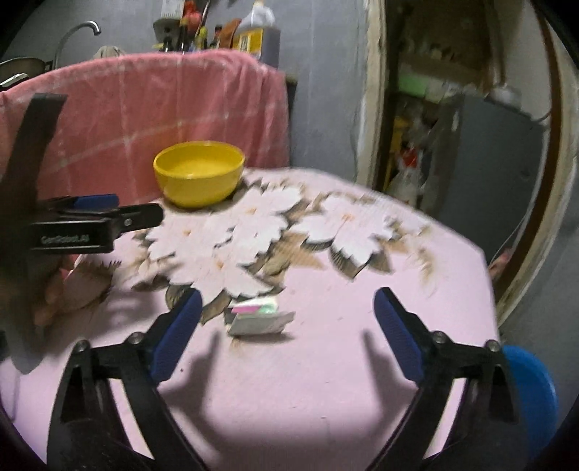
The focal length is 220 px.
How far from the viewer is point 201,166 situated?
1.166 ft

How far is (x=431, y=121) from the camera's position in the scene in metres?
1.075

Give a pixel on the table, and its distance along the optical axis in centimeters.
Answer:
(416, 275), 16.3 centimeters

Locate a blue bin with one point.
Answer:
[532,391]

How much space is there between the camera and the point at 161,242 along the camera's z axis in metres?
0.217

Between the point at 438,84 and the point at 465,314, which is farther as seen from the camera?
the point at 438,84

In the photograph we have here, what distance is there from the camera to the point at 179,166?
33.5 cm

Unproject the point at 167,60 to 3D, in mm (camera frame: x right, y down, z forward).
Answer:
(-180, -260, 230)

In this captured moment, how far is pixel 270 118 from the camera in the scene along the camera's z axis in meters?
0.491

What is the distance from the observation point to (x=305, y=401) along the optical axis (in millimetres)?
94

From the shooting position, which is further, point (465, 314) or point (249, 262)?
point (249, 262)

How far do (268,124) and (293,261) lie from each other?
16.01 inches

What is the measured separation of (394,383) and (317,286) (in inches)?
3.95

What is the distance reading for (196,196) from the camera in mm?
270

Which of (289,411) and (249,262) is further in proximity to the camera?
(249,262)

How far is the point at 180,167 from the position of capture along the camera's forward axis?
336mm

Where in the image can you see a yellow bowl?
[198,173]

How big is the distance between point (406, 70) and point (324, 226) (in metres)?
1.839

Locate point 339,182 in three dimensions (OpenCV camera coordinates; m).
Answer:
(0.082, -0.073, 0.326)

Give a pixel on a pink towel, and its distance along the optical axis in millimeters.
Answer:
(152,109), 251 millimeters

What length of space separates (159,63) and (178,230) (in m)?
0.257

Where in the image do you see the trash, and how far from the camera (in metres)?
(259, 319), 0.117 metres
